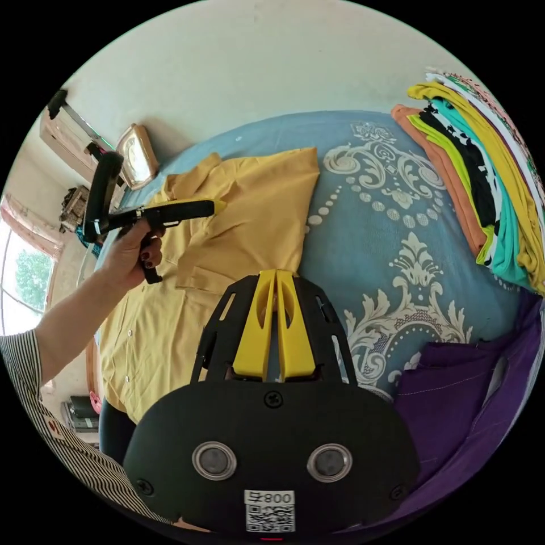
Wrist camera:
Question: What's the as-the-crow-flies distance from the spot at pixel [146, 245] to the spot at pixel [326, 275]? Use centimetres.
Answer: About 24.2 cm.

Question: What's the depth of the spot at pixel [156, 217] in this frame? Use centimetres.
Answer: About 15.7 cm.

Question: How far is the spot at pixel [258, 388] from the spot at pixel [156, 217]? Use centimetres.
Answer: About 21.0 cm.

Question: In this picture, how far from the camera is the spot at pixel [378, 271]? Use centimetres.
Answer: About 15.8 cm.

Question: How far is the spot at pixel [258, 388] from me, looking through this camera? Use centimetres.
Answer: About 4.8 cm.

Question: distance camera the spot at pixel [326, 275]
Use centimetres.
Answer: About 17.7 cm.

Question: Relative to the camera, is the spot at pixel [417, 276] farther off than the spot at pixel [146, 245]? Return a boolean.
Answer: False

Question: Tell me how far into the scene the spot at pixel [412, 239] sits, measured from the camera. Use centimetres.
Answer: About 15.3 cm.

